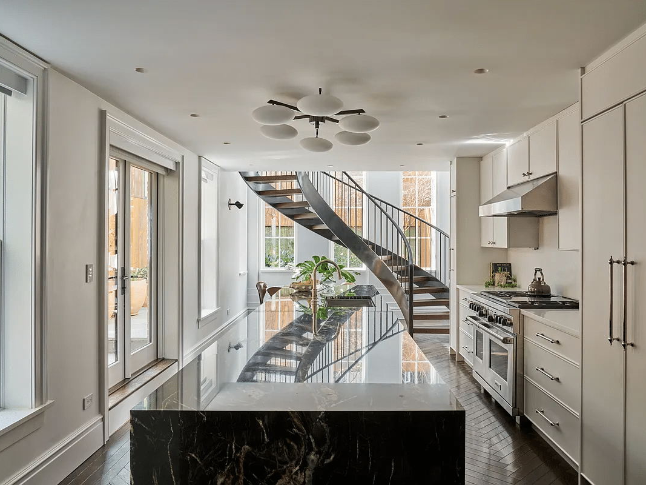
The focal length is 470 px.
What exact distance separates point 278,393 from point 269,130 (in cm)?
201

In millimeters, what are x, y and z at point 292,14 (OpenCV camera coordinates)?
(-136, -1003, 2080)

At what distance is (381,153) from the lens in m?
5.32

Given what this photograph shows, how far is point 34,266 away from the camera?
2.59m

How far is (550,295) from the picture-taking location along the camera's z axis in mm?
4115

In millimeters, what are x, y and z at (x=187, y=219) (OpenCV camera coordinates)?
(-1504, -259, 5244)

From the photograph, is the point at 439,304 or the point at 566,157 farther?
the point at 439,304

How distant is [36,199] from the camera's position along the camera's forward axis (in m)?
2.60

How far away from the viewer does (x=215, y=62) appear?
8.73 feet

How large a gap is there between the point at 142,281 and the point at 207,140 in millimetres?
1547

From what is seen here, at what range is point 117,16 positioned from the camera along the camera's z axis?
2098 millimetres

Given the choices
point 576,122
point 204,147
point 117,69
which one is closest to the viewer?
point 117,69

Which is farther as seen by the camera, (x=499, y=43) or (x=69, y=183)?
(x=69, y=183)

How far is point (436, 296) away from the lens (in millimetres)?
7839

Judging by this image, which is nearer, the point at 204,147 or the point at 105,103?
the point at 105,103

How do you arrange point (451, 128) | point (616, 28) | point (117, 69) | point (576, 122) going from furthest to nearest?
point (451, 128) > point (576, 122) > point (117, 69) > point (616, 28)

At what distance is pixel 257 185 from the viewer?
25.4ft

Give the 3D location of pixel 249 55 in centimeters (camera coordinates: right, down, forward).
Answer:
(-40, -101, 256)

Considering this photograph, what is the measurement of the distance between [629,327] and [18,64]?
331 centimetres

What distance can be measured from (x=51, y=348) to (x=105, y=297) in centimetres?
70

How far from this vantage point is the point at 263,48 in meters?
2.46

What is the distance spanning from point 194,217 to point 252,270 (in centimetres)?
354

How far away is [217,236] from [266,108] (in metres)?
4.15
